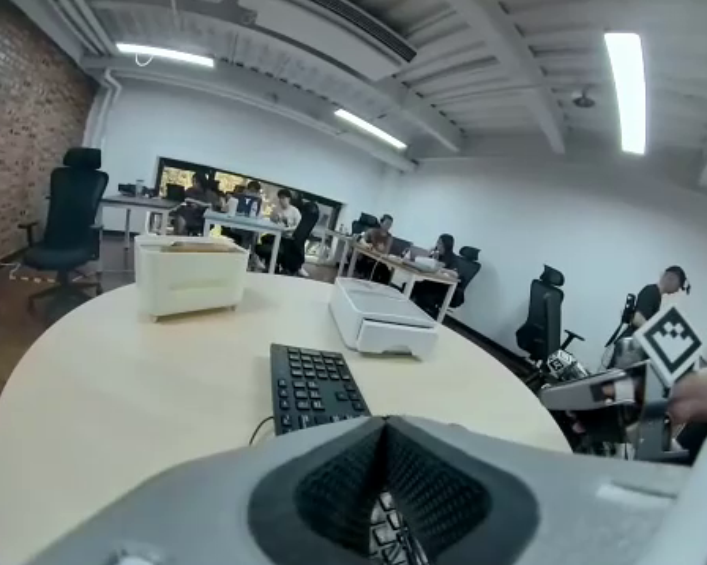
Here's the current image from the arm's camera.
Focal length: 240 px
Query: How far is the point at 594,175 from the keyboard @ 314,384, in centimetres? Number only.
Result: 349.6
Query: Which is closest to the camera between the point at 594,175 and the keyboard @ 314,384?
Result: keyboard @ 314,384
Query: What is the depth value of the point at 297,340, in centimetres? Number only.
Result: 46.2
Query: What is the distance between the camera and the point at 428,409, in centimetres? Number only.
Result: 34.0
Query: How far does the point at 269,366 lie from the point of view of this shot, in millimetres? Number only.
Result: 360
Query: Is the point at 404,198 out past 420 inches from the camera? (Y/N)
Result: N
